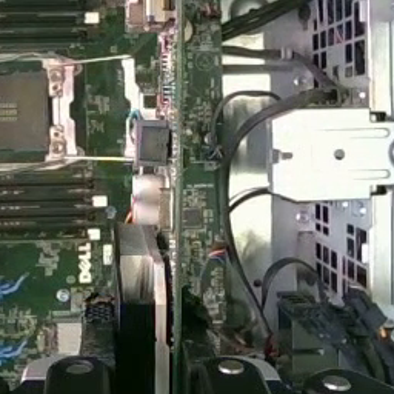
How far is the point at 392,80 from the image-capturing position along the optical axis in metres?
0.332

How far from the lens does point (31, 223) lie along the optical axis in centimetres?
38.5

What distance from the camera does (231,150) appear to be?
37.0 cm

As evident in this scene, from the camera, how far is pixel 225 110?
40.4 cm

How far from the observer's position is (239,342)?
16.33 inches

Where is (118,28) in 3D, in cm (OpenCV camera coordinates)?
(-5.0, -10.9, 38.0)

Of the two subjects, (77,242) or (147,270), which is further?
(77,242)

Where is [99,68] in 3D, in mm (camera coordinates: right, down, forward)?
(-63, -83, 383)

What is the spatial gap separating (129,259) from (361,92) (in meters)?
0.234

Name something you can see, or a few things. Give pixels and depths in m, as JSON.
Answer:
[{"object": "motherboard", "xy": [28, 270], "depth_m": 0.391}, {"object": "gpu", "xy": [157, 270], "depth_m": 0.141}]

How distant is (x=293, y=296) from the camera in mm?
366

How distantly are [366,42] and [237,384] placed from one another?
0.876 feet

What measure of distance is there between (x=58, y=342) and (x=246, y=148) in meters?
0.177

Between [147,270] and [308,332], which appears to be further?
[308,332]

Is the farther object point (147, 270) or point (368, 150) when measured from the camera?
point (368, 150)

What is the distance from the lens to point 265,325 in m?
0.394

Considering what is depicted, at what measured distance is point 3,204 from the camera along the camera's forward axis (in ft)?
1.251
